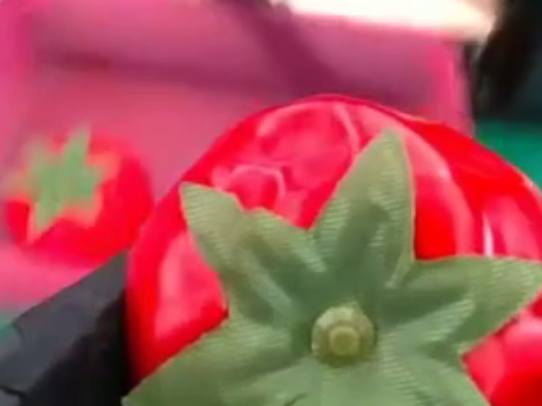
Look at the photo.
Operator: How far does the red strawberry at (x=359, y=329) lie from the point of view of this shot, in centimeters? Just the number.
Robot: 7.2
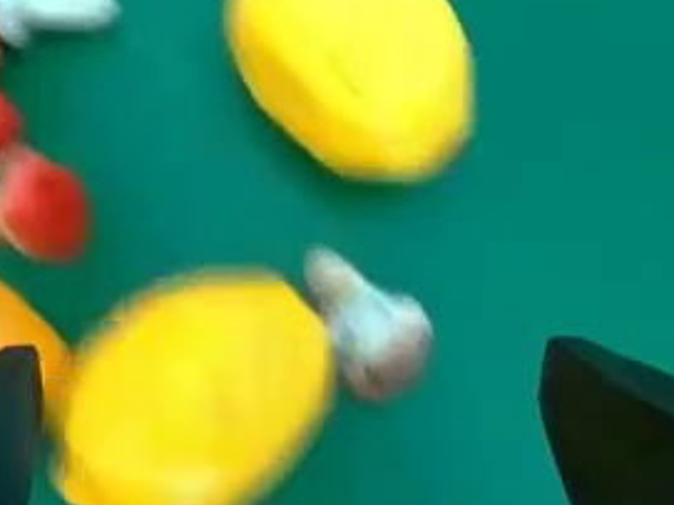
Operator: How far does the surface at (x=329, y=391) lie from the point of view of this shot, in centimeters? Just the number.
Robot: 23.1
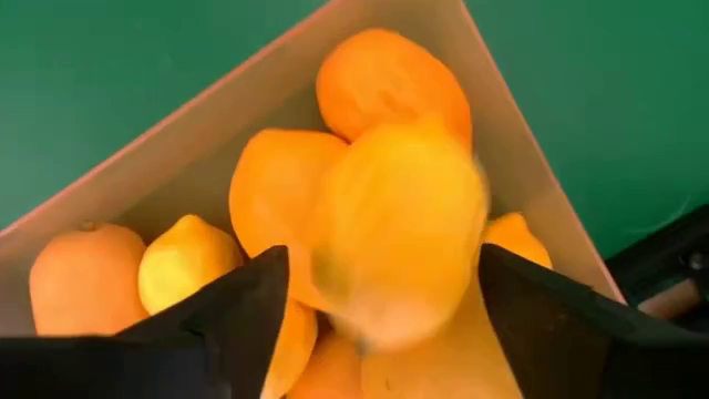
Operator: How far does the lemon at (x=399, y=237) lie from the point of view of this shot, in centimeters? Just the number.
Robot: 11.5
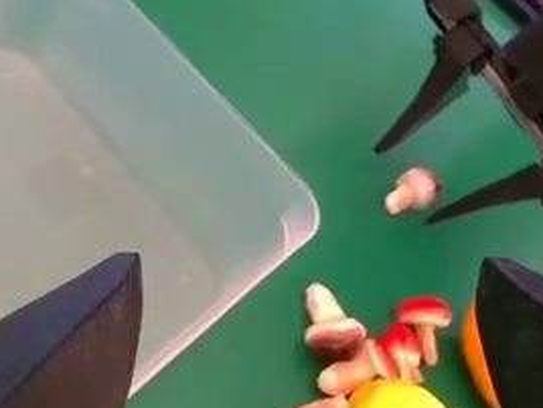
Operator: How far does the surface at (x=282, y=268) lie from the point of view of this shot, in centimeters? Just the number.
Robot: 33.4
